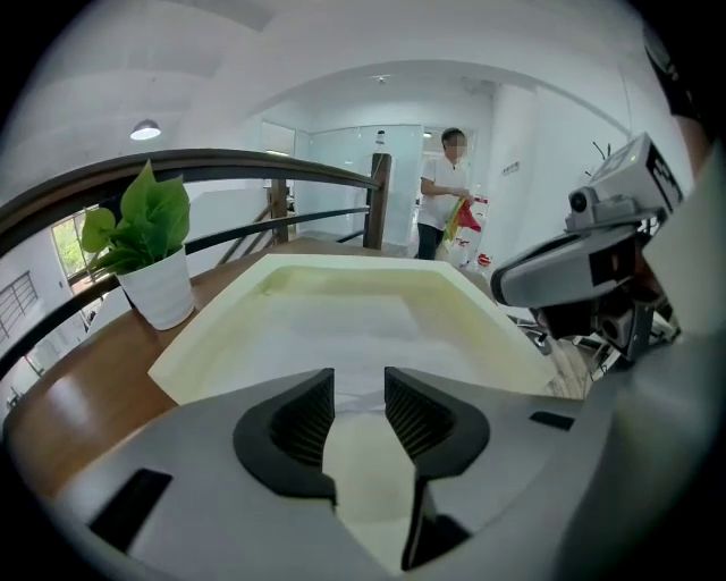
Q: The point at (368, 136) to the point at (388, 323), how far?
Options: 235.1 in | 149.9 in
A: 149.9 in
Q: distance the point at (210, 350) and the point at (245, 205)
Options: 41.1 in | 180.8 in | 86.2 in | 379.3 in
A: 86.2 in
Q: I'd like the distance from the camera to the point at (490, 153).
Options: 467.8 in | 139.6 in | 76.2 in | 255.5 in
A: 76.2 in
